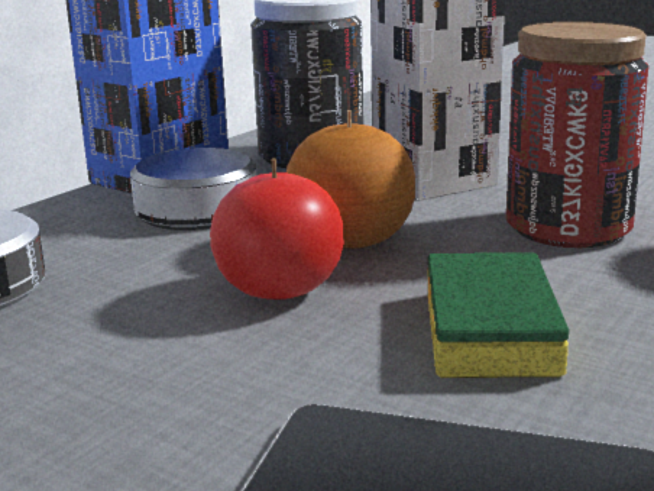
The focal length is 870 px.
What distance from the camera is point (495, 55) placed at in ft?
2.012

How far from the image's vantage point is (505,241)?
548mm

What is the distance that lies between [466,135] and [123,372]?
31.9 cm

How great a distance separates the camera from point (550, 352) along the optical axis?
386 millimetres

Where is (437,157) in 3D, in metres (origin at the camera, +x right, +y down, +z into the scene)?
(0.080, -0.063, 0.619)

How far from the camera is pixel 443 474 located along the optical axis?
0.318 m

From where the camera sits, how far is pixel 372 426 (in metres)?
0.348

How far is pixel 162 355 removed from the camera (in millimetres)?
427

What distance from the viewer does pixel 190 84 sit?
661 mm

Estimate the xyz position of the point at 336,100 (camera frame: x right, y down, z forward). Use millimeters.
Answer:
(8, -114, 681)

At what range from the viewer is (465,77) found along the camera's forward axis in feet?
1.993

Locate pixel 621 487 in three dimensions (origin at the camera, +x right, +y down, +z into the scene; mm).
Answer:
(105, 86, 306)

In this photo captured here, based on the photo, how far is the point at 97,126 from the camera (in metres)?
0.657

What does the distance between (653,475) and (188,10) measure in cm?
47.5
